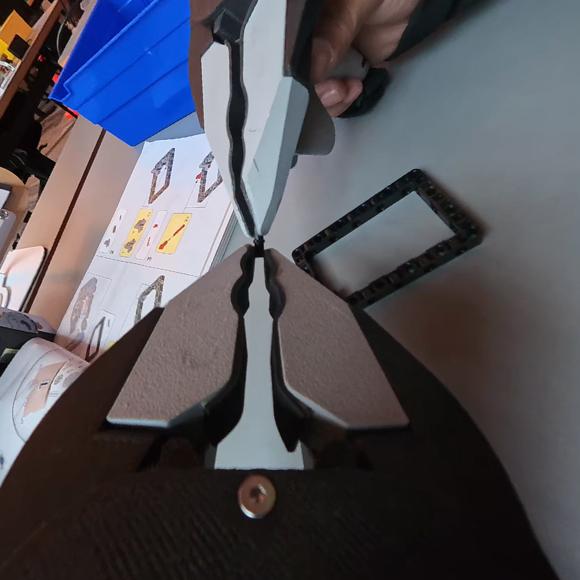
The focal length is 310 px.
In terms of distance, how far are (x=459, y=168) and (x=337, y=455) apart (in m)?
0.174

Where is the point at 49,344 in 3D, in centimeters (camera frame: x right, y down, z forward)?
(-23.1, 5.2, 27.7)

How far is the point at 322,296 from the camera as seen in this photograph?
102 mm

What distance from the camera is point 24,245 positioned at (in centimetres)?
48.8

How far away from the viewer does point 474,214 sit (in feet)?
0.543

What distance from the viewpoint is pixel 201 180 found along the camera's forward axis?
0.938 ft

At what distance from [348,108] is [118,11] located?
44.0cm

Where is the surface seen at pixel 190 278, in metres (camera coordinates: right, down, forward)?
(-0.082, -0.010, 0.244)

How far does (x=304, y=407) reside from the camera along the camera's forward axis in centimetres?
7.0

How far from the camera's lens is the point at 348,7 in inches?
5.67

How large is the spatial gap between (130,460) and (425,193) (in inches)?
7.02

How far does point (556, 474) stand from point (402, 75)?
0.774ft

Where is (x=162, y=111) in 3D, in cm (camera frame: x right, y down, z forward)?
(-15.2, -21.4, 34.8)

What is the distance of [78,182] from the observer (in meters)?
0.465

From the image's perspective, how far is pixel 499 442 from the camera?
13.3cm

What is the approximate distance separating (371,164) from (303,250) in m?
0.072

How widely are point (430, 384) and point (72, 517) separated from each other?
0.242 ft

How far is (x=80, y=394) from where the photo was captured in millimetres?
66
